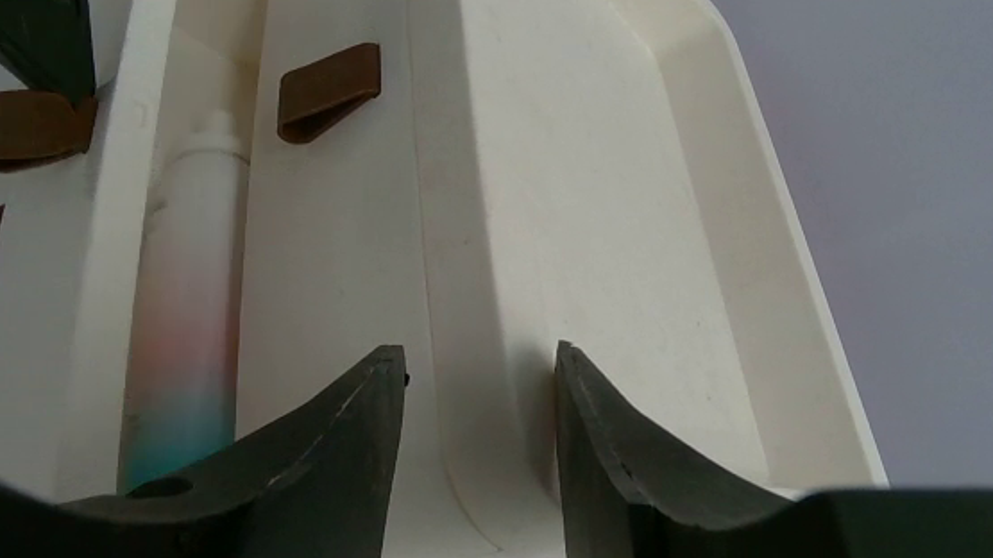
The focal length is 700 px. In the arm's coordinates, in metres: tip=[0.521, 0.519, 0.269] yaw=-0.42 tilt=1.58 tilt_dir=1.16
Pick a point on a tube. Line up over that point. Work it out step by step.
Tube: at (185, 317)
Where the gripper would land: (475, 361)
Offset right in the picture ~ -0.024 m
Offset up in the picture ~ 0.039 m
Picture right, in the arm's axes = (cos(yaw), sin(yaw)) = (cos(-0.42), sin(-0.42)) = (0.913, -0.408)
Picture up, in the arm's axes = (-sin(yaw), cos(yaw)) = (0.408, 0.913)
Move = offset right * picture right + offset up * picture up = -0.024 * (0.913, -0.408) + 0.039 * (0.408, 0.913) = (-0.006, 0.045) m
New position = tip + move = (0.521, 0.519) + (-0.006, 0.045) = (0.515, 0.564) m
Distance to move = sqrt((-0.006)**2 + 0.045**2) = 0.045 m
Lined up already (within 0.02 m)? 0.045 >= 0.02, so no
